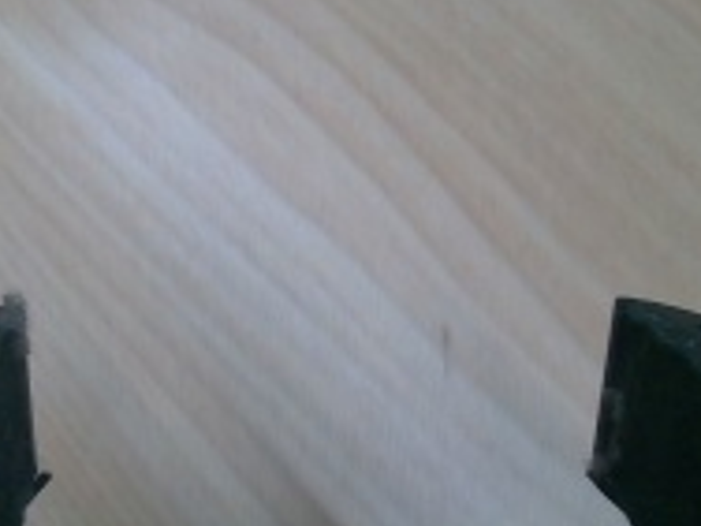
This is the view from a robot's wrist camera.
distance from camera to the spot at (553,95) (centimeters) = 19.7
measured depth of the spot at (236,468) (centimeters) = 13.8
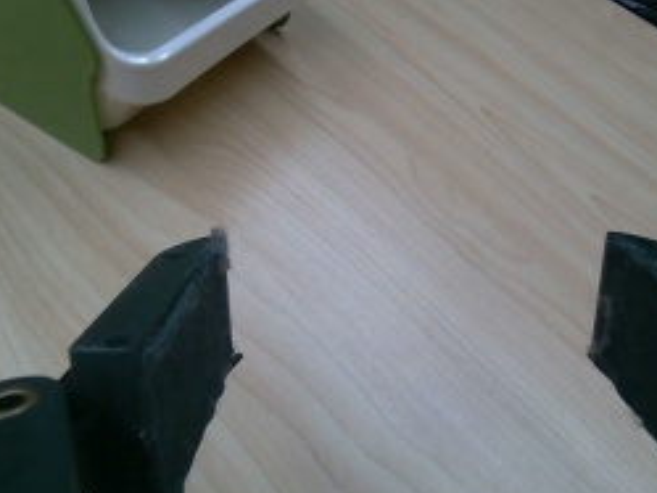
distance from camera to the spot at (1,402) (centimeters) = 6.7
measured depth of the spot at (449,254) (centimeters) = 25.0
